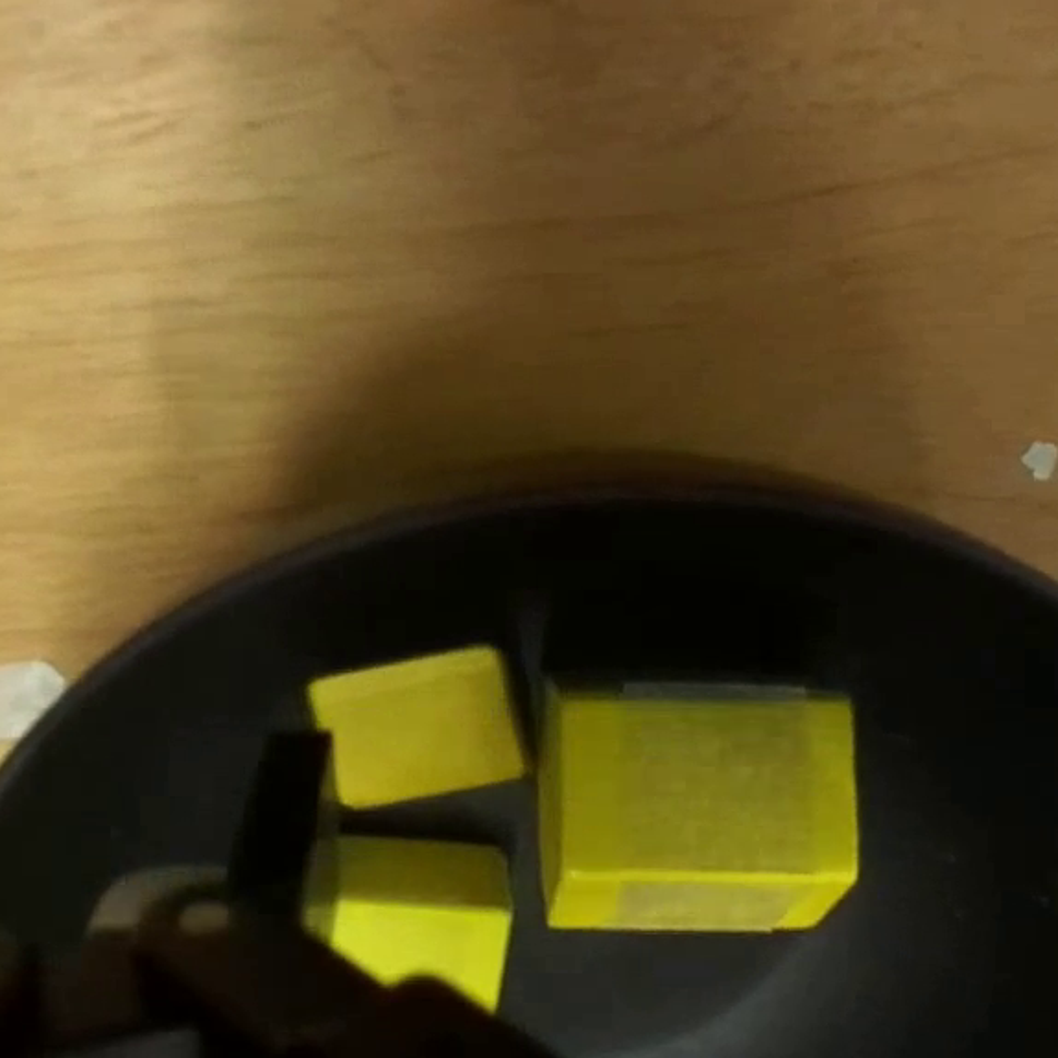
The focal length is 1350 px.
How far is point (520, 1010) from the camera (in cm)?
23.8
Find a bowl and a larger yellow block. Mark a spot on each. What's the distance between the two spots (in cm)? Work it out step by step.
Bowl: at (1001, 717), depth: about 18.7 cm
Larger yellow block: at (705, 793), depth: about 18.1 cm
Difference in the image plane: about 4.3 cm
Depth difference = 18.7 - 18.1 = 0.6 cm
Straight-line distance = sqrt(difference in the image plane^2 + depth difference^2) = sqrt(4.3^2 + 0.6^2) = 4.3 cm
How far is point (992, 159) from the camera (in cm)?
18.1
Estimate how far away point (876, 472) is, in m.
0.200
